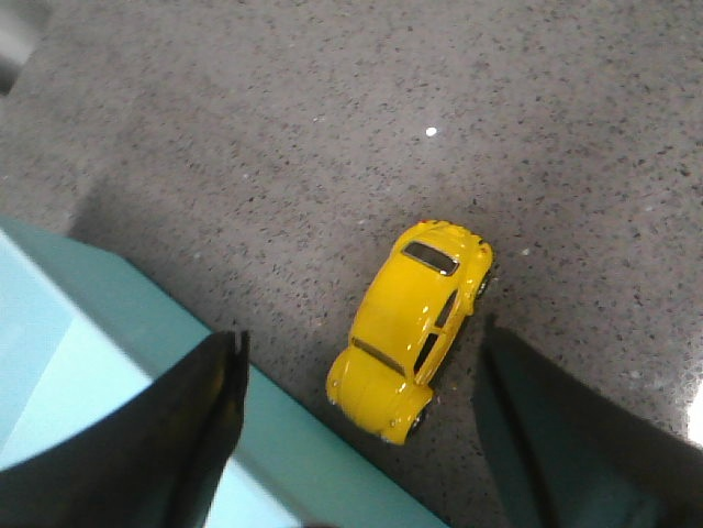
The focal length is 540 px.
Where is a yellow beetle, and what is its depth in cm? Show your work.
Location: (425, 288)
Endpoints: (360, 427), (456, 225)
Span in the image = √((456 − 360)² + (427 − 225)²) = 224 px
True span ≈ 10.4 cm
Distance from the camera = focal length × true span ÷ span in the image = 540 × 10.4 ÷ 224 = 25.1 cm
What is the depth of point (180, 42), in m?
0.389
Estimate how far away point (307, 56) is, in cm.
33.9
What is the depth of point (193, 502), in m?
0.088
